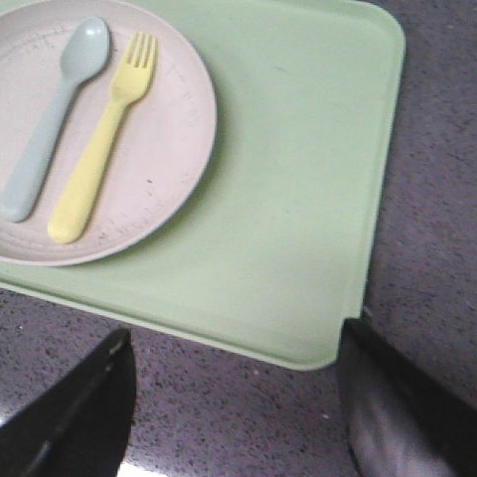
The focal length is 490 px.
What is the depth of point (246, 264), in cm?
30.8
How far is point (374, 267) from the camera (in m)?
0.308
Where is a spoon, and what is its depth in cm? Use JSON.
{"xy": [84, 54], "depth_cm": 35.7}
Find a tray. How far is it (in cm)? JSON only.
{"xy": [254, 270], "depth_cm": 30.7}
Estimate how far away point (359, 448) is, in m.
0.101
